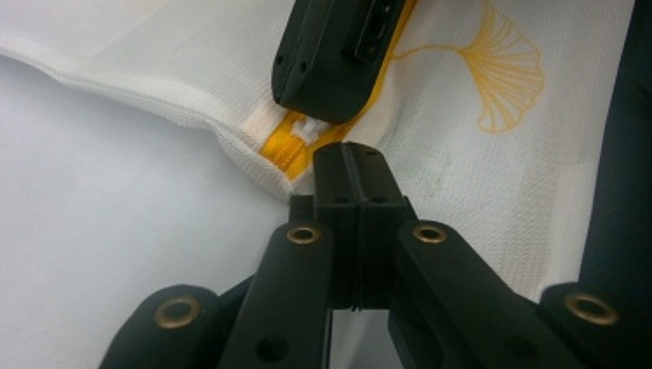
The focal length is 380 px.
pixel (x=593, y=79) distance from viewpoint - 132 mm
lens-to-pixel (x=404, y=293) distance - 74 mm
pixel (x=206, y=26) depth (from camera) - 143 mm
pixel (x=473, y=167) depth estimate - 117 mm
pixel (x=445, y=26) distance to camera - 143 mm
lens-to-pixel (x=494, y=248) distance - 105 mm
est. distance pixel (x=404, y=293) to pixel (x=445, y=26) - 110 mm
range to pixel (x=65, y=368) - 90 mm
